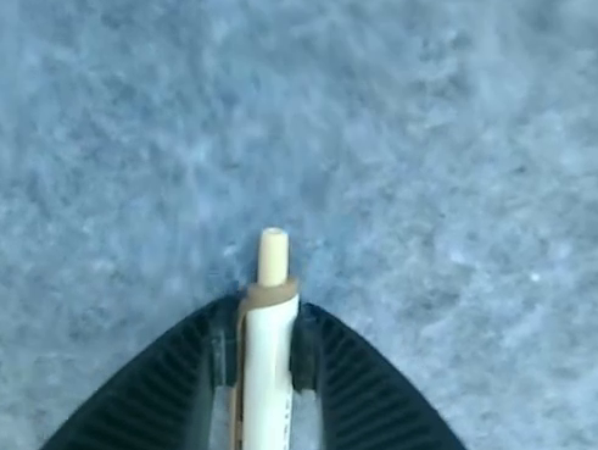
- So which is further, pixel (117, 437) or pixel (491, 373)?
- Looks like pixel (491, 373).
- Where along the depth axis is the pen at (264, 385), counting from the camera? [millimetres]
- Approximately 127 mm.
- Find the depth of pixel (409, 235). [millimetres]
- About 127 mm.
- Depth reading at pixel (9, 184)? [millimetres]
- 130 mm.
